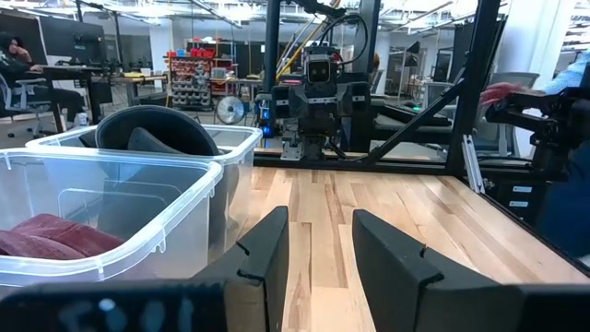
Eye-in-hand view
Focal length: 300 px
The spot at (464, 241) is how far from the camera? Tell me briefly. Estimated at 41.1 centimeters.
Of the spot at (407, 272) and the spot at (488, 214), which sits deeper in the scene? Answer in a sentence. The spot at (488, 214) is farther.
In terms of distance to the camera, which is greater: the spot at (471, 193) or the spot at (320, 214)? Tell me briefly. Farther: the spot at (471, 193)
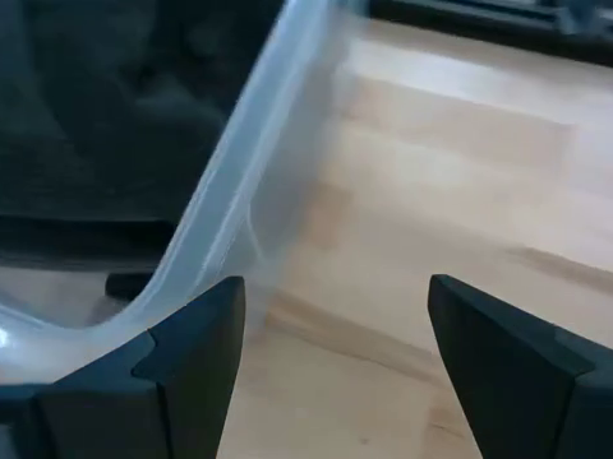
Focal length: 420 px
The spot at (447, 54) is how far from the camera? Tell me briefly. Estimated at 29.3 centimeters.
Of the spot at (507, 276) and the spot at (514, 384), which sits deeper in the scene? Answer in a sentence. The spot at (507, 276) is farther.
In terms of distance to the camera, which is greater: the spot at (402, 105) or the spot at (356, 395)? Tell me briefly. Farther: the spot at (402, 105)
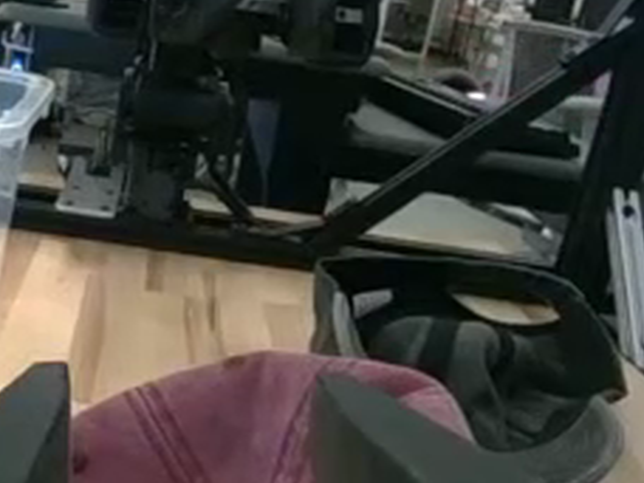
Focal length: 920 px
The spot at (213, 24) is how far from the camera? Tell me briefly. Estimated at 56.2 centimeters.
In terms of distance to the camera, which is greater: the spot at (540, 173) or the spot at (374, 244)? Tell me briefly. Farther: the spot at (540, 173)
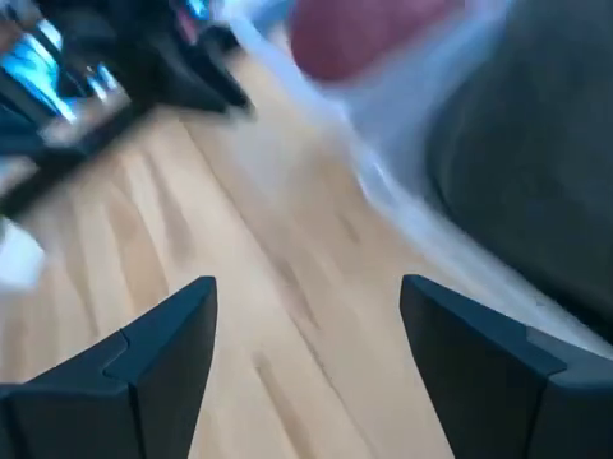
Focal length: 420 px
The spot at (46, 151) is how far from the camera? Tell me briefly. Estimated at 55.7 centimeters.
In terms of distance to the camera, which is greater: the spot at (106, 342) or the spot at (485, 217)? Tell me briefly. Farther: the spot at (485, 217)
